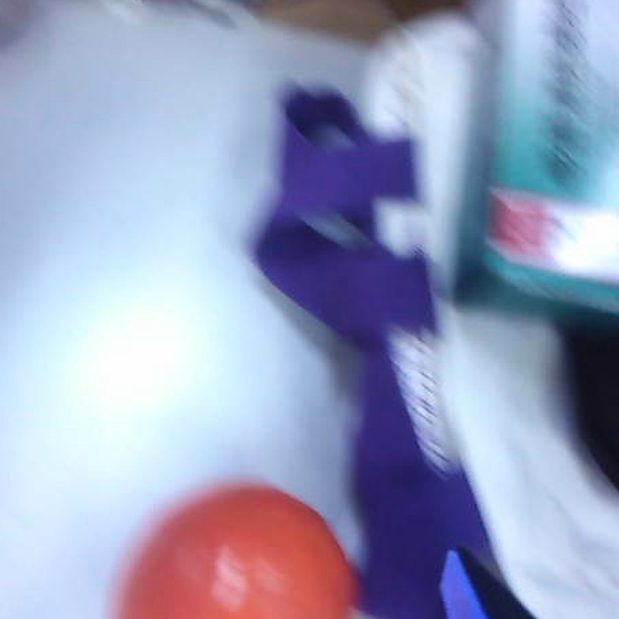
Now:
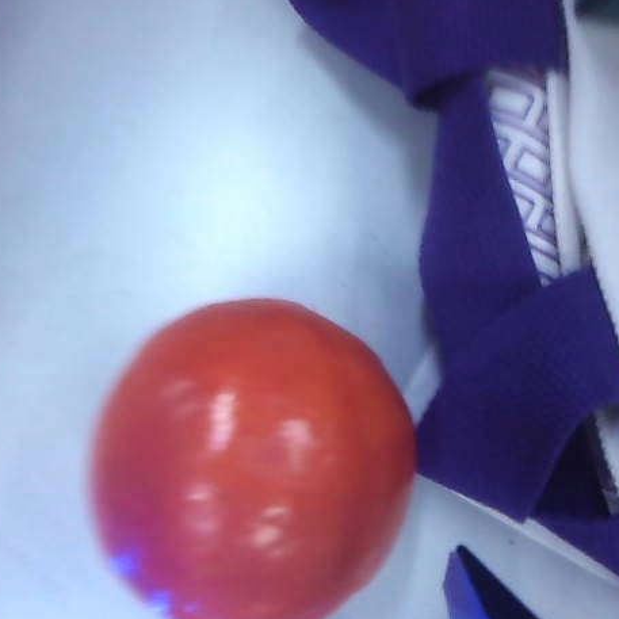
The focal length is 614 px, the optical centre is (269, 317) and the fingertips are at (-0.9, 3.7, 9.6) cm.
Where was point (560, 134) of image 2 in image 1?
[444, 379]
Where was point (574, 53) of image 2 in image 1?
[450, 327]
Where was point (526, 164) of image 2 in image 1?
[423, 394]
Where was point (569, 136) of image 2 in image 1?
[449, 379]
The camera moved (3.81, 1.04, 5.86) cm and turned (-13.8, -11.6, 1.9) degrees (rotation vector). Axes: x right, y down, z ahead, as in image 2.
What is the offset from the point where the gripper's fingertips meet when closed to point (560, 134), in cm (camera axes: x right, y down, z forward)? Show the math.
Match in image 1: (444, 379)
Lens distortion: small
With the camera's turn undone = (444, 379) rotated by (13.8, 11.6, -1.9) degrees = (590, 220)
Parallax in y = 220 − 134 = 86 px
Pixels from centre = 220 − 317 = -97 px
Depth = (focal length × move down − pixels from centre × move ahead) / parallax = (614 × 1.04 − (-97) × 5.86) / 86 = (638.56 − (-568.42)) / 86 = 1206.98 / 86 = 14.0 cm
Right of the camera = (x − centre x) × depth / focal length = (560 − 269) × 14.0 / 614 = 6.6 cm
Down from the camera = (y − centre y) × depth / focal length = (134 − 317) × 14.0 / 614 = -4.2 cm
From the fingertips = (right, down, depth) − fingertips = (6.6, -4.2, 14.0) − (-0.9, 3.7, 9.6) = (7.5, -7.9, 4.4) cm
Between the fingers? no
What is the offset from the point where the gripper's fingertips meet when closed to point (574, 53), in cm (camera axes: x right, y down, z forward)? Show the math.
Match in image 1: (450, 327)
Lens distortion: small
With the camera's turn undone = (450, 327) rotated by (13.8, 11.6, -1.9) degrees = (602, 161)
Parallax in y = 161 − 53 = 108 px
Pixels from centre = 161 − 317 = -156 px
Depth = (focal length × move down − pixels from centre × move ahead) / parallax = (614 × 1.04 − (-156) × 5.86) / 108 = (638.56 − (-914.16)) / 108 = 1552.72 / 108 = 14.4 cm
Right of the camera = (x − centre x) × depth / focal length = (574 − 269) × 14.4 / 614 = 7.2 cm
Down from the camera = (y − centre y) × depth / focal length = (53 − 317) × 14.4 / 614 = -6.2 cm
From the fingertips = (right, down, depth) − fingertips = (7.2, -6.2, 14.4) − (-0.9, 3.7, 9.6) = (8.1, -9.9, 4.8) cm
Between the fingers? no
